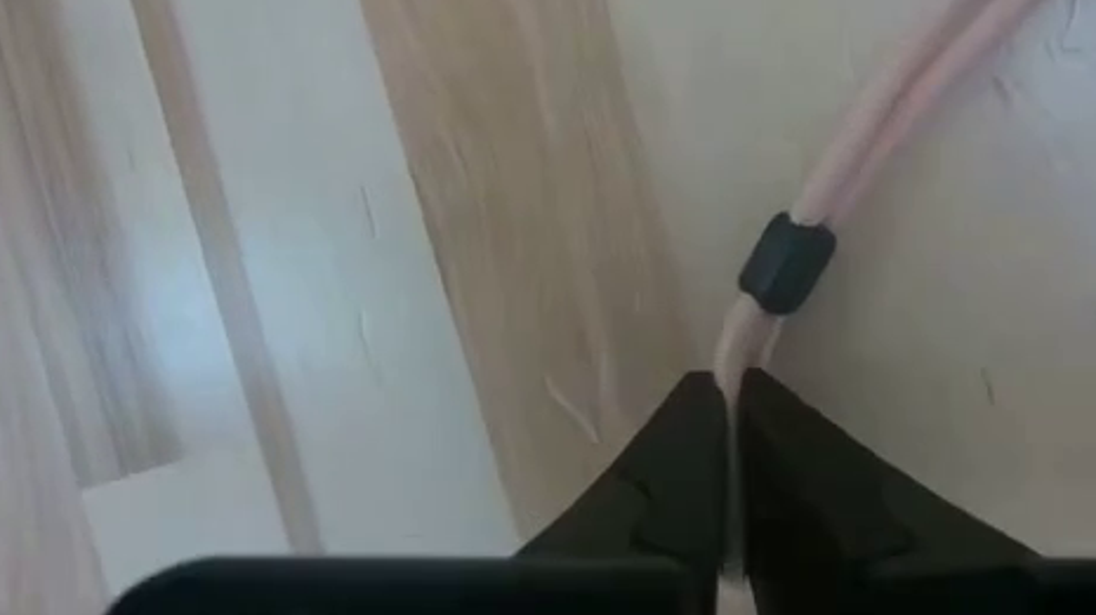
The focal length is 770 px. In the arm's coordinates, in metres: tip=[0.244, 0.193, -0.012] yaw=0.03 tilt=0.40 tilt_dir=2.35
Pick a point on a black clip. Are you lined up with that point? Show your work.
Black clip: at (790, 265)
Where the gripper would land: (724, 396)
Error right in the picture: about 0.010 m
Error up in the picture: about 0.020 m
Picture right, in the arm's axes = (cos(yaw), sin(yaw)) = (cos(0.03), sin(0.03)) = (1.000, 0.030)
Picture up, in the arm's axes = (-sin(yaw), cos(yaw)) = (-0.030, 1.000)
Move = error right * picture right + error up * picture up = 0.010 * (1.000, 0.030) + 0.020 * (-0.030, 1.000) = (0.009, 0.020) m
Goal = tip + move = (0.244, 0.193) + (0.009, 0.020) = (0.253, 0.213) m
Distance to move = sqrt(0.009^2 + 0.020^2) = 0.022 m
Lined up (within 0.02 m)? 0.022 >= 0.02, so no
